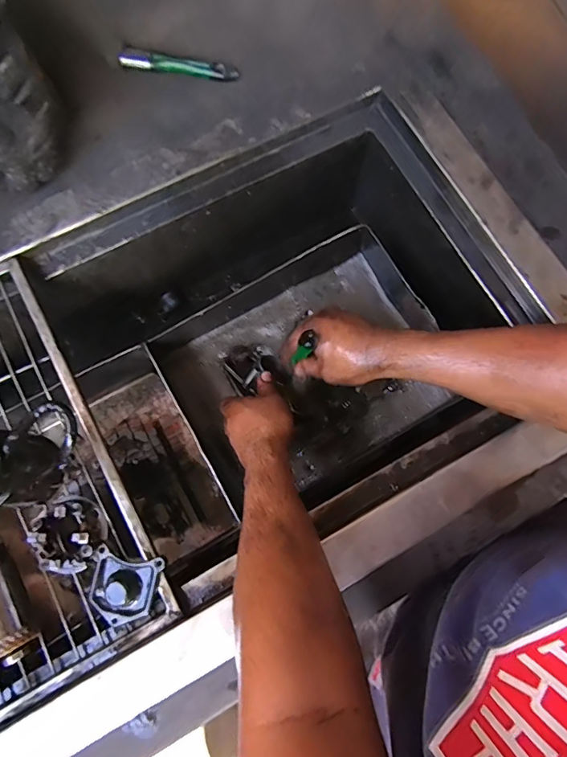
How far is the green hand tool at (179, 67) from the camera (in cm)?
55.3
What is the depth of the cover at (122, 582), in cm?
43.8
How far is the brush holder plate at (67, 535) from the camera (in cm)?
44.1
